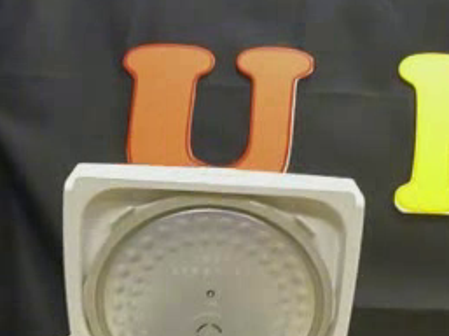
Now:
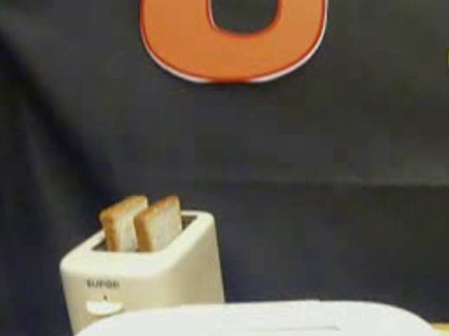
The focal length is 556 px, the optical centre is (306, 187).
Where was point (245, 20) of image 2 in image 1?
[218, 154]
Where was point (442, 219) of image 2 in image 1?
[379, 335]
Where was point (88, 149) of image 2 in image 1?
hidden
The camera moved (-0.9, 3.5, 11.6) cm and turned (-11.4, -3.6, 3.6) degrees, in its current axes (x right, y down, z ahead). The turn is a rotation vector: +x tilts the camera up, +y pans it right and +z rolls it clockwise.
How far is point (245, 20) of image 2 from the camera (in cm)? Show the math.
Match in image 1: (218, 154)
Lens distortion: too large to triangulate
Estimated depth ≈ 75.1 cm
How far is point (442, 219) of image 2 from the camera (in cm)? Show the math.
Match in image 1: (379, 335)
Lens distortion: too large to triangulate
Estimated depth ≈ 77.2 cm
